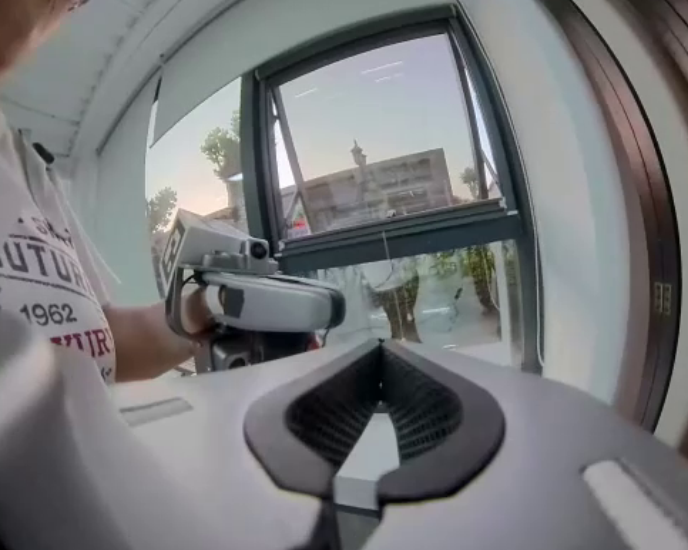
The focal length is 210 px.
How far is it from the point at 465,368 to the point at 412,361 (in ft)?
0.071

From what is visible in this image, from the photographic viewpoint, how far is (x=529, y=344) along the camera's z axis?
22.38 inches

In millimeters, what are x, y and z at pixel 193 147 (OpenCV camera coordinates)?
(-727, -546, 815)

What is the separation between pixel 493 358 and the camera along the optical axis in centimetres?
75.2

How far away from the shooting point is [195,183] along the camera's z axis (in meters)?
0.845

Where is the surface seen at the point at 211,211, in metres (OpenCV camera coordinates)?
(-0.566, -0.245, 0.838)

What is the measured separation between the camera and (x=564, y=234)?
0.334 metres

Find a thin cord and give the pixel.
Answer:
(385,244)

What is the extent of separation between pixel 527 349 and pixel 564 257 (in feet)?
1.288

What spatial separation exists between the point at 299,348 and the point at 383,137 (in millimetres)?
748

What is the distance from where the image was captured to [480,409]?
51 mm

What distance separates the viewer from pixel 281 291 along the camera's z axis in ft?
0.438

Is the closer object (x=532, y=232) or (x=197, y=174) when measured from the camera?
(x=532, y=232)

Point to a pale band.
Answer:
(279,26)

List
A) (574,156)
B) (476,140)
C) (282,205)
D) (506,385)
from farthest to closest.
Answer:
(282,205) > (476,140) > (574,156) > (506,385)

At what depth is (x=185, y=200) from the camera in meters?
0.889

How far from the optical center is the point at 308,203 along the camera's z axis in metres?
0.836

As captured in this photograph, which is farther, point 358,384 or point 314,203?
point 314,203

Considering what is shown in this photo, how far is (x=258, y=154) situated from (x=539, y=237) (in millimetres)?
1025
